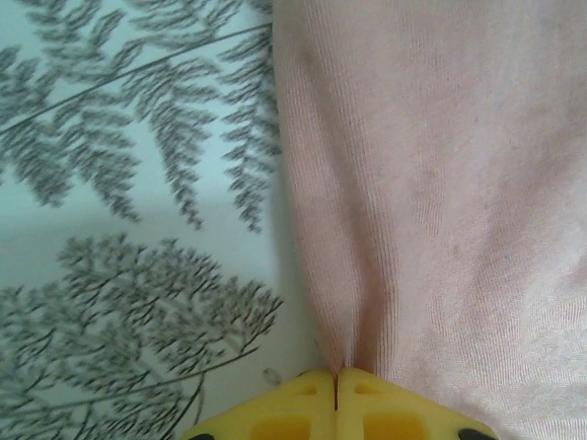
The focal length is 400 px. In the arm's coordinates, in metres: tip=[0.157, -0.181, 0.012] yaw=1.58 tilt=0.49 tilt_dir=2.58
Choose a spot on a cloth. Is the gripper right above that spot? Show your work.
Cloth: at (464, 136)
Where the gripper would land: (334, 387)
Error right in the picture: about 0.035 m
Error up in the picture: about 0.061 m
Picture right, in the arm's axes = (cos(yaw), sin(yaw)) = (cos(1.58), sin(1.58)) = (-0.009, 1.000)
Picture up, in the arm's axes = (-sin(yaw), cos(yaw)) = (-1.000, -0.009)
Move = error right * picture right + error up * picture up = 0.035 * (-0.009, 1.000) + 0.061 * (-1.000, -0.009) = (-0.061, 0.034) m
Goal = tip + move = (0.157, -0.181) + (-0.061, 0.034) = (0.096, -0.147) m
Length of the move = sqrt((-0.061)^2 + 0.034^2) = 0.070 m
Lined up (within 0.02 m)? 0.070 >= 0.02, so no
